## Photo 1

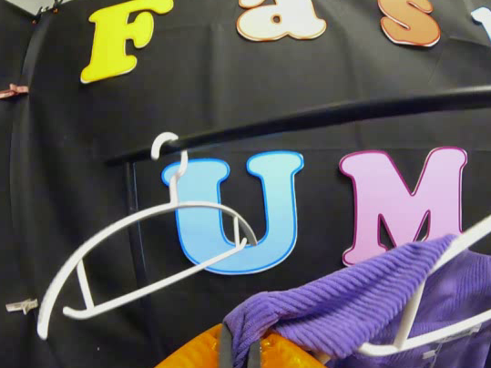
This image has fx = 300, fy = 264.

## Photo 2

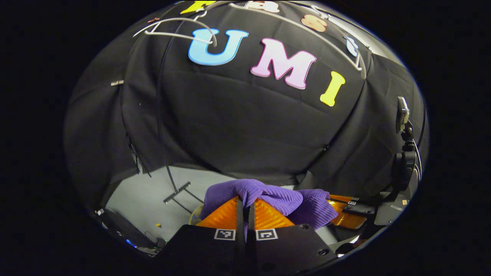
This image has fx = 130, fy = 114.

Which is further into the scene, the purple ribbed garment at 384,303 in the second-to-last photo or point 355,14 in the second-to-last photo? Point 355,14 in the second-to-last photo.
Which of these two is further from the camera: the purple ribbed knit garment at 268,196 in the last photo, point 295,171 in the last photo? Point 295,171 in the last photo.
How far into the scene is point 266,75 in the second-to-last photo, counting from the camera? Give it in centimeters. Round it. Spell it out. Sixty-six centimetres.
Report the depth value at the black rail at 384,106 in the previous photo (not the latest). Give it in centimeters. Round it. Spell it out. Nineteen centimetres.
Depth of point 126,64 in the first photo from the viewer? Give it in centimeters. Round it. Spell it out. Sixty-nine centimetres.
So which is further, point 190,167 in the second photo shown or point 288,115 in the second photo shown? Point 190,167 in the second photo shown.
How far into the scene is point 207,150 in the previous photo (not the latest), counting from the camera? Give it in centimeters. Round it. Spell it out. Sixty-eight centimetres.
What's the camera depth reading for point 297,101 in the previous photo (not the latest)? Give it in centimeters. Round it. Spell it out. Sixty-six centimetres.
